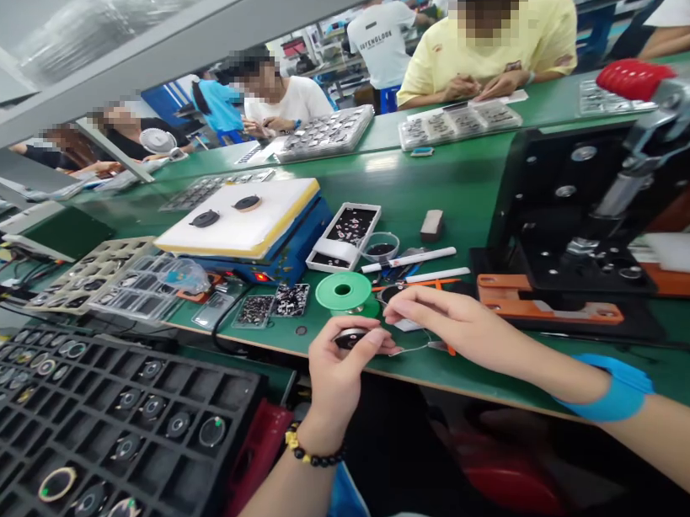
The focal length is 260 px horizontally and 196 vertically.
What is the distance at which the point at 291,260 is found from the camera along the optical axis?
16.23 inches

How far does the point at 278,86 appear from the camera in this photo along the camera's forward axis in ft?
3.196

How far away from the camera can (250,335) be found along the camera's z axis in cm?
39.9

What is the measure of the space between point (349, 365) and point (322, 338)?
47 mm

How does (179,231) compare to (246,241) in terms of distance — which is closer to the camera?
(246,241)

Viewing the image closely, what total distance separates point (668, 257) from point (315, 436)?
17.58 inches

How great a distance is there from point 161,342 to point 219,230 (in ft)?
1.958

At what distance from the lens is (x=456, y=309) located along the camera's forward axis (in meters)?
0.244

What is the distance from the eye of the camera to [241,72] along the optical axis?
0.840m

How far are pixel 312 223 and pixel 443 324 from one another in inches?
12.15

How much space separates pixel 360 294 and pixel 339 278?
0.142 ft

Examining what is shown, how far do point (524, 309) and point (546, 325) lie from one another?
0.030m

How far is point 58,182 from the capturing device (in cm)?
93.8

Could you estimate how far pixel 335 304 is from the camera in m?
0.329

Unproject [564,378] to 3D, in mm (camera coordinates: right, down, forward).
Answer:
(162, 119, 215)

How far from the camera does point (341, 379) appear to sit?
252 mm

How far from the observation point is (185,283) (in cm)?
45.4

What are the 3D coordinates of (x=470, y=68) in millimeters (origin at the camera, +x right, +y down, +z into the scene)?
(374, -762, 798)

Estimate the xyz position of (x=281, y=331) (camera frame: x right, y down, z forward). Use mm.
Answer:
(-97, 144, 391)
